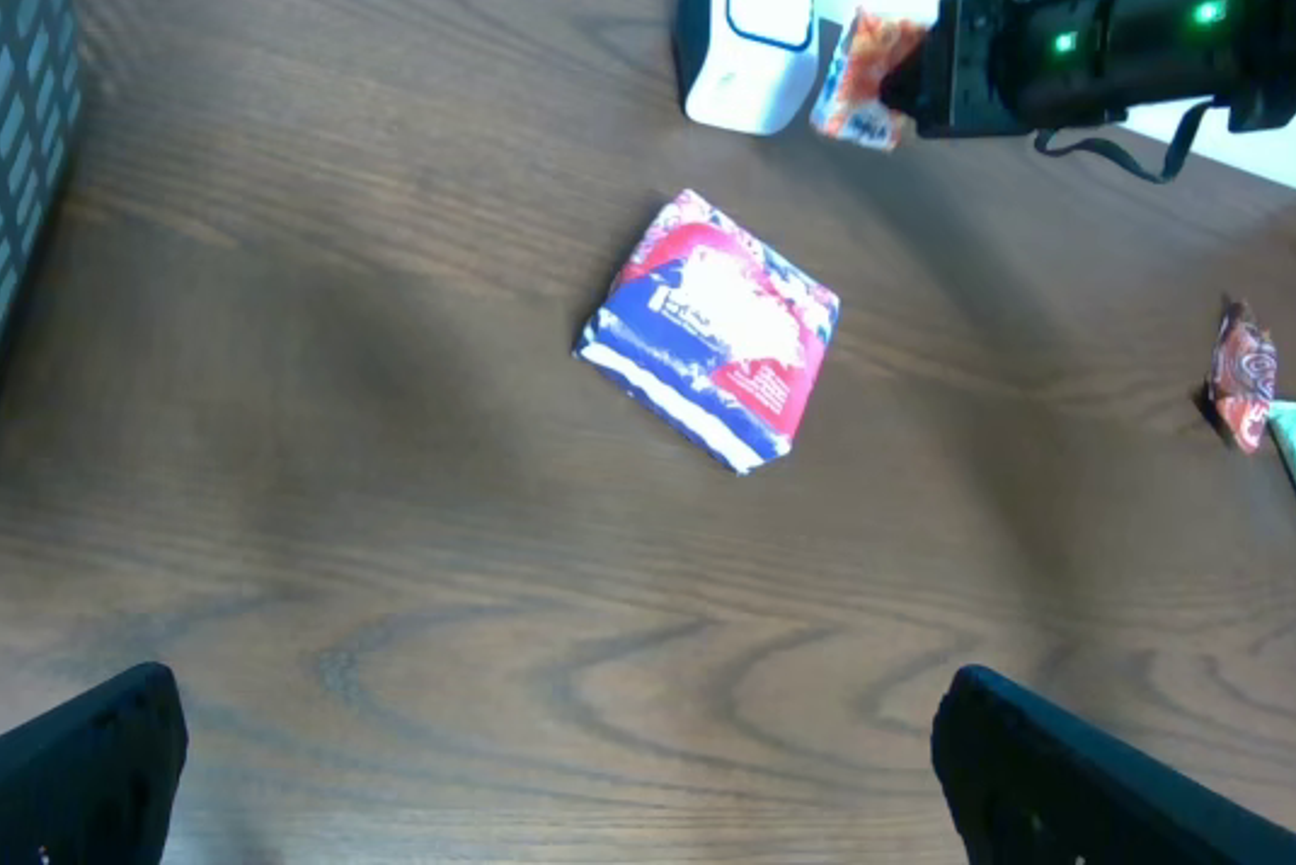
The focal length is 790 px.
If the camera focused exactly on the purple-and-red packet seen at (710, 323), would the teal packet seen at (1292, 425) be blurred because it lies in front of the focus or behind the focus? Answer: behind the focus
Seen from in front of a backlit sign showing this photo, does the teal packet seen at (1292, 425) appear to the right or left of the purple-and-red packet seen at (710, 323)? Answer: right
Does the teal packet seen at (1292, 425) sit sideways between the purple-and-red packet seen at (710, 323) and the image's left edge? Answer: no
